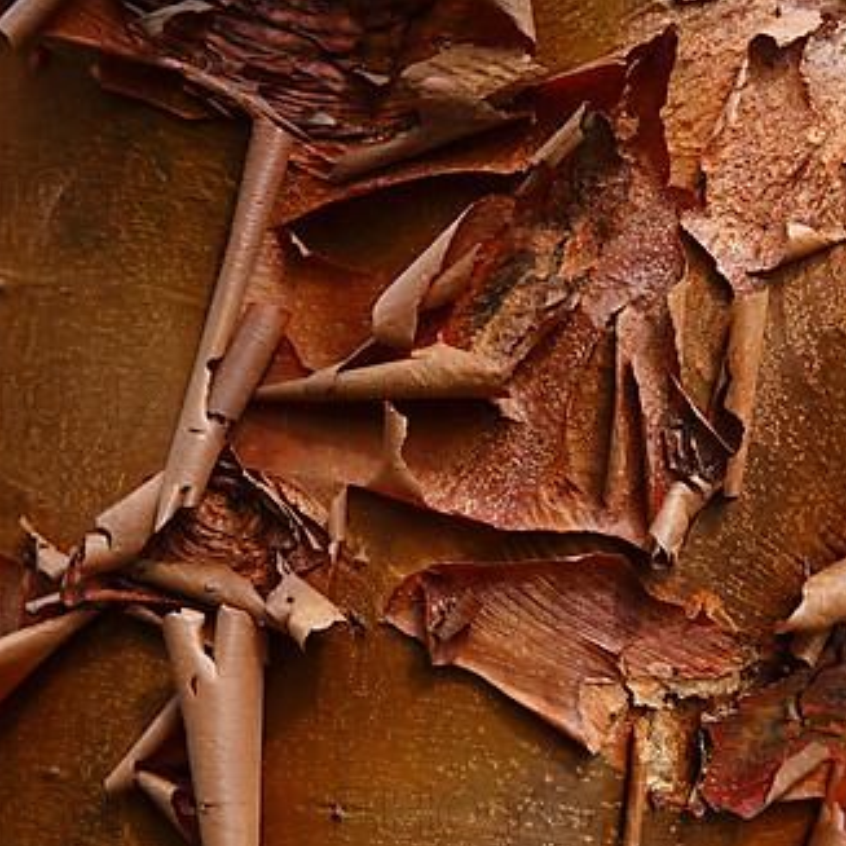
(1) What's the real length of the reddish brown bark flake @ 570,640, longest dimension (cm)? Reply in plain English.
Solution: Judging from the image, the reddish brown bark flake @ 570,640 is about 6.0cm long.
